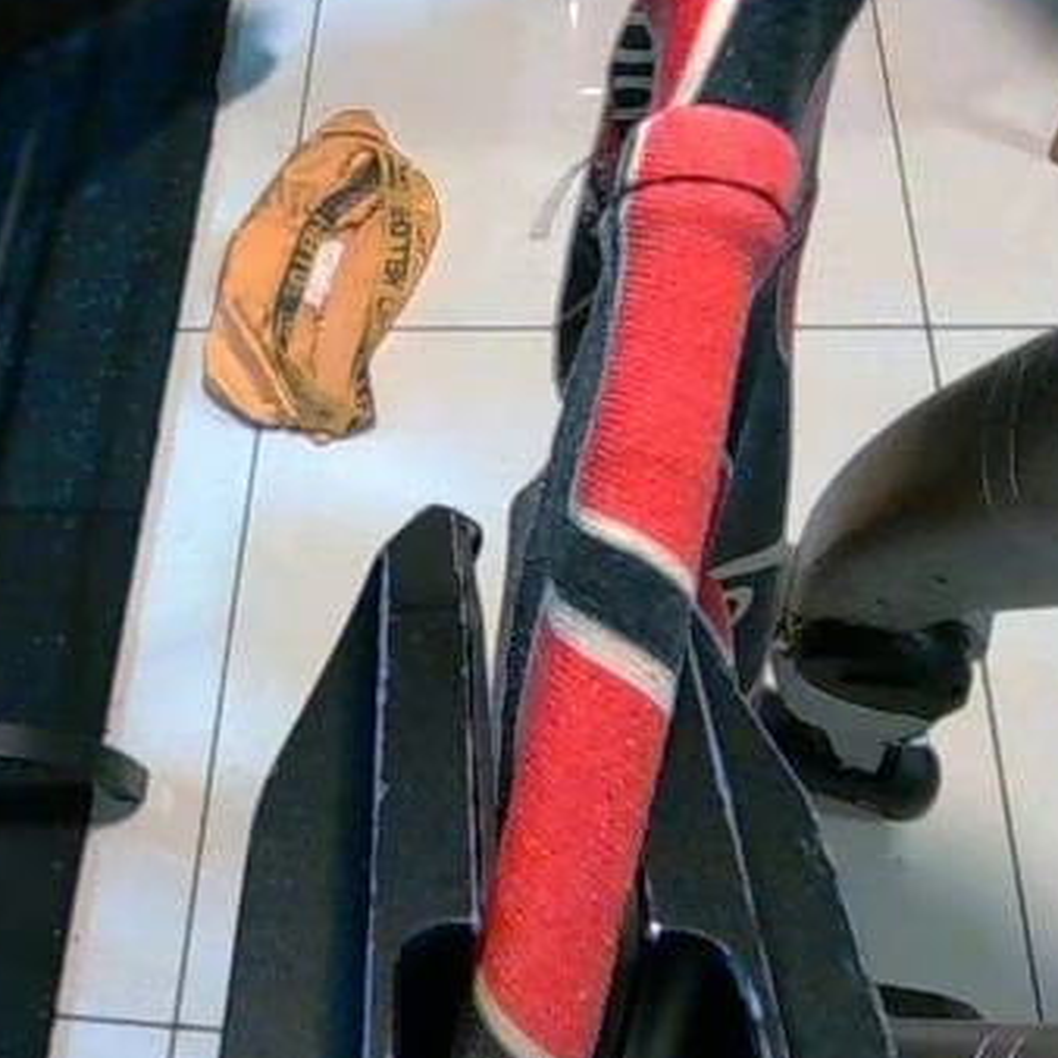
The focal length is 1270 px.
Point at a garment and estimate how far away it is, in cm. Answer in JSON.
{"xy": [327, 255], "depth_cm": 111.5}
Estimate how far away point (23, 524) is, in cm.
101.2
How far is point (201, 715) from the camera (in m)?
0.938
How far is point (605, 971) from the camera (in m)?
0.066
